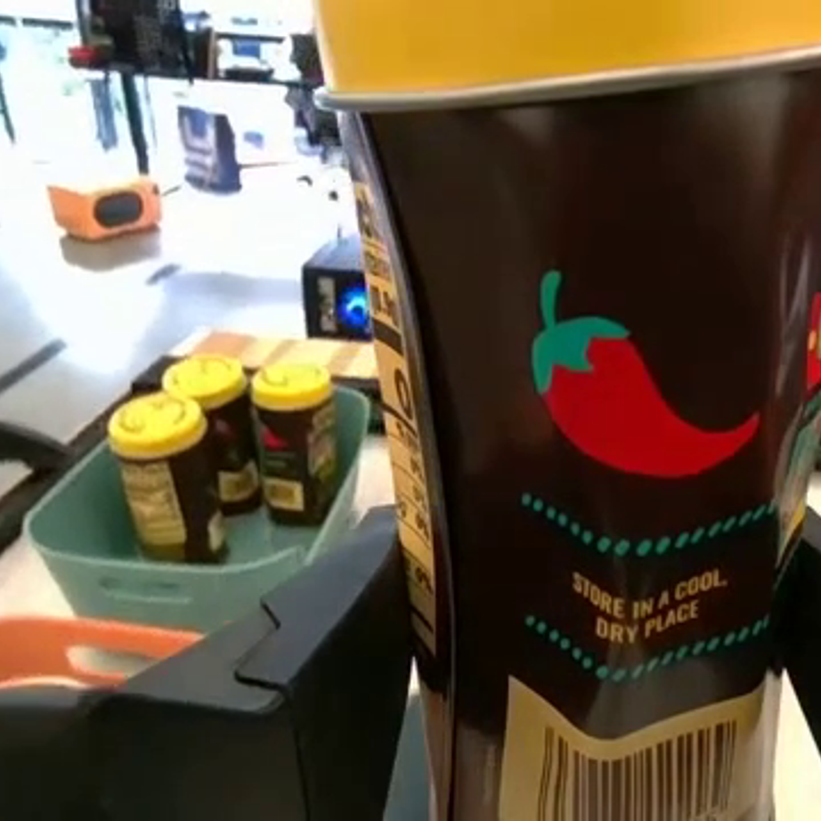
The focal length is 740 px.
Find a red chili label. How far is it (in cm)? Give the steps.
Location: (630, 411)
Edges: (536, 338), (714, 465)
Size in the image = sqrt((714 - 536)^2 + (465 - 338)^2) = 219 px
Physical size ≈ 2.1 cm
Depth = focal length * physical size / size in the image = 740 * 2.1 / 219 = 7.1 cm
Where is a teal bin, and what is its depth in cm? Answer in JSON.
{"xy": [83, 559], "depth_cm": 35.4}
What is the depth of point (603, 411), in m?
0.07
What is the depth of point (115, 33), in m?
3.42
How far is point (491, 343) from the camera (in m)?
0.07
